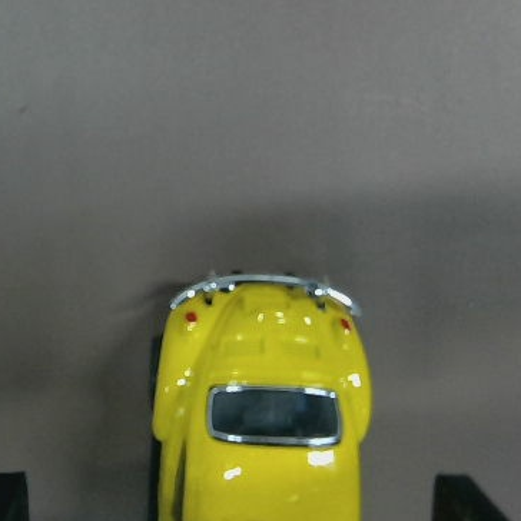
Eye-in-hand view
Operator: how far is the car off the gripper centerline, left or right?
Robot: 0.6 cm right
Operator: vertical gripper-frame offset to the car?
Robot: 3.2 cm up
